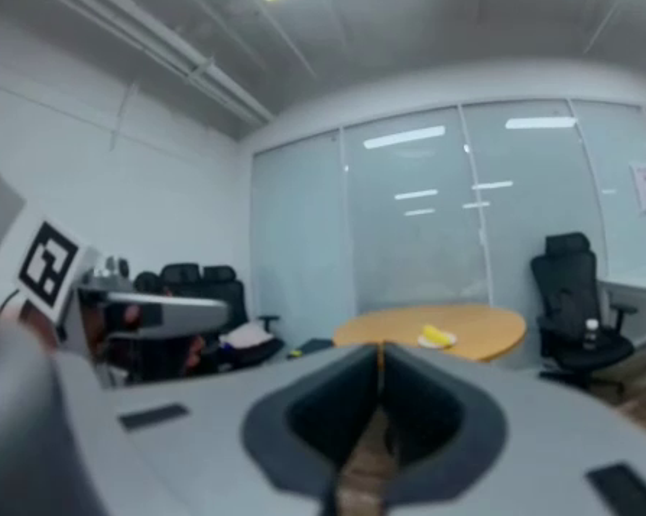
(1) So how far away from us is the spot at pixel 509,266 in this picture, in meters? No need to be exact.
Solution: Maybe 1.19 m.
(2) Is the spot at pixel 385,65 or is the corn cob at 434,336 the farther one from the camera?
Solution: The more distant is the spot at pixel 385,65.
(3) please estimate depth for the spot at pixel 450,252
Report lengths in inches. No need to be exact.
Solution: About 55 in from the camera.
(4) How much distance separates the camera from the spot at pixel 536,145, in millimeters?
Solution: Its depth is about 1025 mm.
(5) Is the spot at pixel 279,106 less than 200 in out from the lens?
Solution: yes
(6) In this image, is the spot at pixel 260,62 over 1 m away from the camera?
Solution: yes
